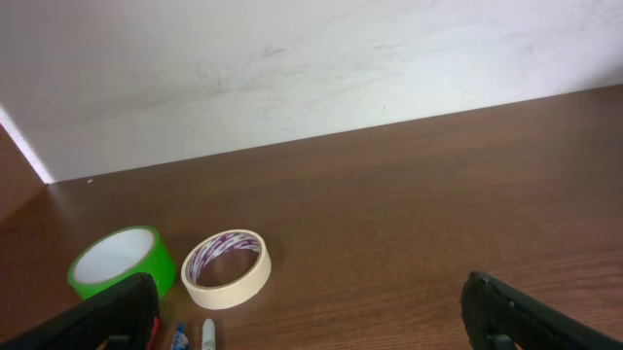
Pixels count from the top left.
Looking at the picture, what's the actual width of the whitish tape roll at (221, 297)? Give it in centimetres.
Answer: I'd put it at 8.4 centimetres.
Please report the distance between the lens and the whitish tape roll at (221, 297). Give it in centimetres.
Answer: I'd estimate 29.8 centimetres.
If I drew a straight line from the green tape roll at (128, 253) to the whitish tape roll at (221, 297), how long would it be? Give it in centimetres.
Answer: Roughly 14.2 centimetres in a straight line.
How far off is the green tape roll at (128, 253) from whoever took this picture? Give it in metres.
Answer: It's roughly 0.360 metres from the lens.
